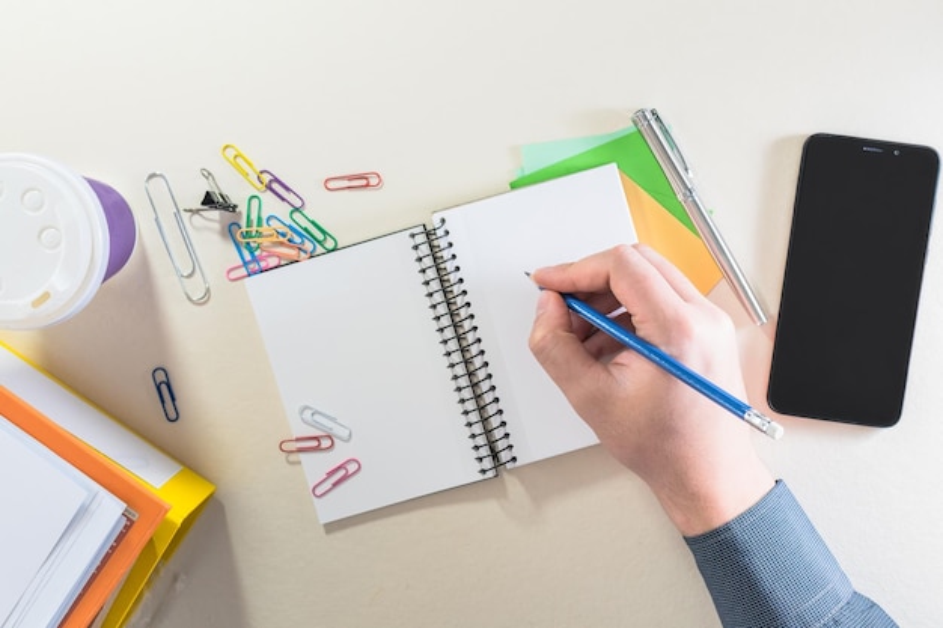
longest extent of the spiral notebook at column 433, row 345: 23.3 centimeters
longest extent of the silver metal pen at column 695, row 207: 13.2 centimeters
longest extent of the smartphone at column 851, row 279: 15.1 centimeters
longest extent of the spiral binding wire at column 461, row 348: 13.7 centimeters
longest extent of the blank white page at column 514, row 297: 15.1 centimeters
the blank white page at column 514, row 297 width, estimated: 9.4 centimeters
